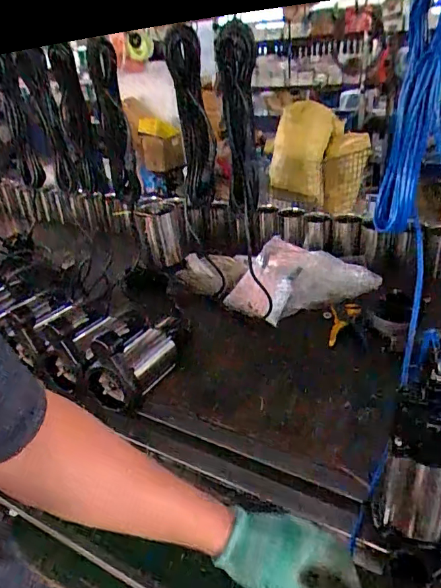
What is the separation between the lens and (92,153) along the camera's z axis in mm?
1091

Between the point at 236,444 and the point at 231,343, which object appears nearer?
the point at 236,444

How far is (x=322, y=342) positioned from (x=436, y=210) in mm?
489

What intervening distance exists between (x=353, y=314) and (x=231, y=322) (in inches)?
12.18

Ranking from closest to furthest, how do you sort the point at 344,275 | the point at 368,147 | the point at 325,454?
the point at 325,454 → the point at 344,275 → the point at 368,147

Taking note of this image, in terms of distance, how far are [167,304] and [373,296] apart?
564mm

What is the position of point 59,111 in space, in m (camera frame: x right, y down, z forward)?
(-0.365, -0.415, 1.058)

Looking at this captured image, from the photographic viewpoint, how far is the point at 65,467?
0.45 m

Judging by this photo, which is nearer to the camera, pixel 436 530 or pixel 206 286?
pixel 436 530

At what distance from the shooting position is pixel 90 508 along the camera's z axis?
0.45m

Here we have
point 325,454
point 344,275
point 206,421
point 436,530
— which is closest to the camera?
point 436,530

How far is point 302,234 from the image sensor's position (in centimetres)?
147.3

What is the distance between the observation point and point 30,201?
1824 mm

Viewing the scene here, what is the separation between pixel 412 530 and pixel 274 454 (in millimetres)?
253

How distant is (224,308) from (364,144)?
6.289 ft

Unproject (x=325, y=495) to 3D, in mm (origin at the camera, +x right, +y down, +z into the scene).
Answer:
(164, 314, 725)

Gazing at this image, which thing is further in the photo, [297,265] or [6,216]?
[6,216]

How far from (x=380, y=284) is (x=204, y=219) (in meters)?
0.59

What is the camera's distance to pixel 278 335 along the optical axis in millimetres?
1156

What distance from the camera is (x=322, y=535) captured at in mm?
498

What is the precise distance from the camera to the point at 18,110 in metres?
1.14

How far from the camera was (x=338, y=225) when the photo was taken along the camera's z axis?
54.21 inches

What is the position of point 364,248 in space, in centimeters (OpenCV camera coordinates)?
(43.0, -13.5, 139.0)
